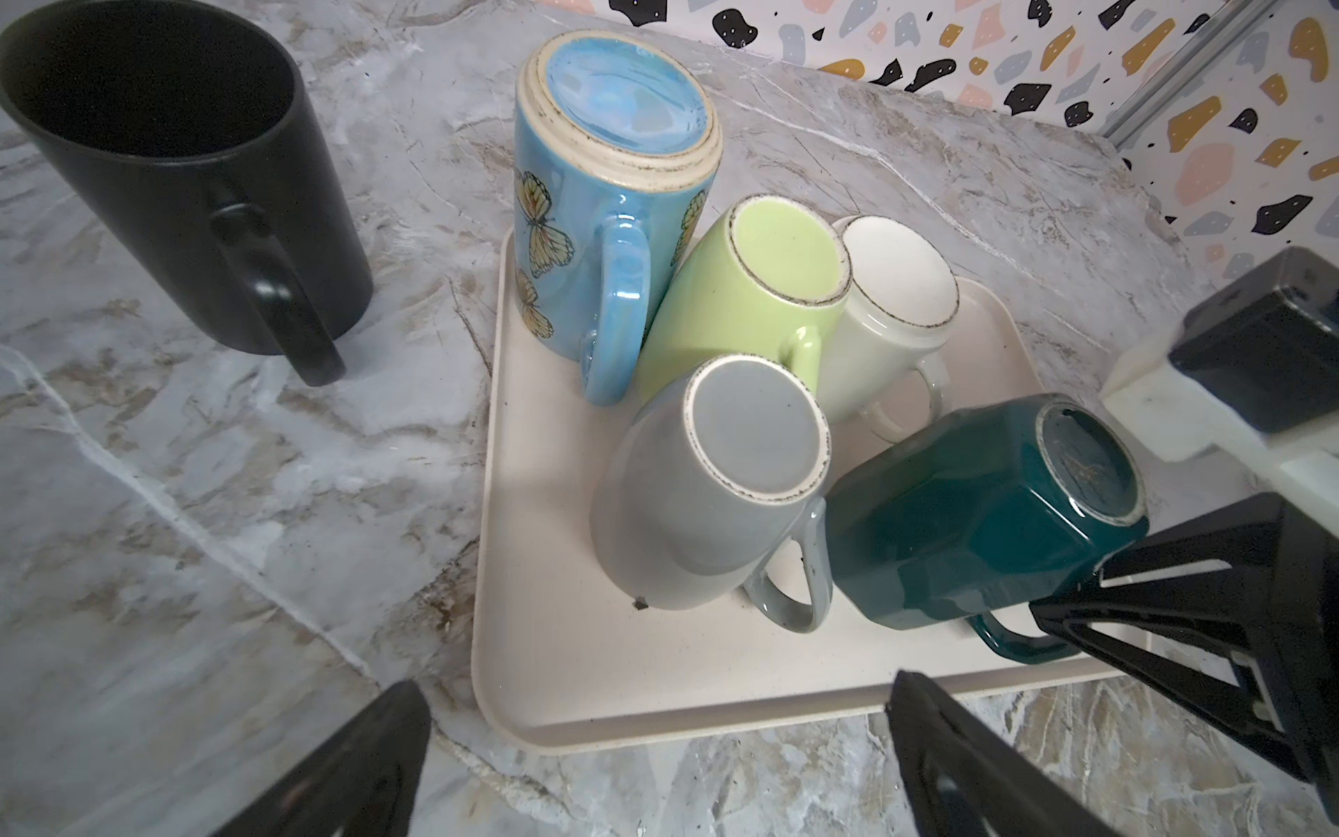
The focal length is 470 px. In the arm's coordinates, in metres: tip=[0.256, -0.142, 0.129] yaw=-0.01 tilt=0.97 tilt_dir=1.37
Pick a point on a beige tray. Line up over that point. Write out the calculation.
Beige tray: pixel (651, 710)
Where the gripper would land: (585, 699)
Offset right in the picture ≈ 0.029 m
Offset up in the picture ≈ -0.004 m
Picture right, in the arm's axes = (cos(yaw), sin(yaw)) = (cos(-0.01), sin(-0.01)) = (1.000, -0.010)
Picture up, in the arm's axes = (-sin(yaw), cos(yaw)) = (0.010, 1.000)
Move = offset right × picture right + offset up × picture up = 0.029 × (1.000, -0.010) + (-0.004) × (0.010, 1.000) = (0.029, -0.004) m
Target = tip + move = (0.256, -0.142) + (0.029, -0.004) = (0.285, -0.146) m
Distance to move = √(0.029² + (-0.004)²) = 0.029 m
Lined up already (within 0.02 m)? 0.029 ≥ 0.02, so no
